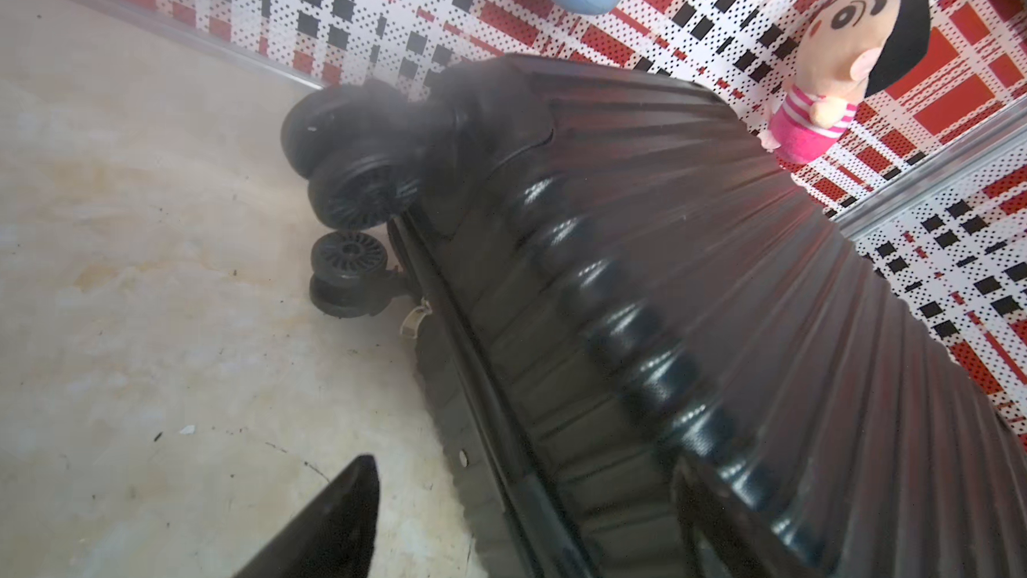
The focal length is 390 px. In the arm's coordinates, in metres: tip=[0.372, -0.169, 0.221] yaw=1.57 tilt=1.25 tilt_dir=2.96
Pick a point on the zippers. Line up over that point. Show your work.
Zippers: at (480, 391)
Spot straight below the gripper: (349, 565)
Error right in the image ~ 0.022 m
Error up in the image ~ 0.055 m
Image right, in the arm's axes = (cos(yaw), sin(yaw)) = (cos(1.57), sin(1.57)) = (0.001, 1.000)
Image up, in the arm's axes = (-sin(yaw), cos(yaw)) = (-1.000, 0.001)
Move = error right * image right + error up * image up = 0.022 * (0.001, 1.000) + 0.055 * (-1.000, 0.001) = (-0.055, 0.022) m
New position = tip + move = (0.372, -0.169) + (-0.055, 0.022) = (0.317, -0.147) m
Distance to move = sqrt((-0.055)**2 + 0.022**2) = 0.059 m
Lined up before moving (within 0.02 m)? 0.059 >= 0.02, so no
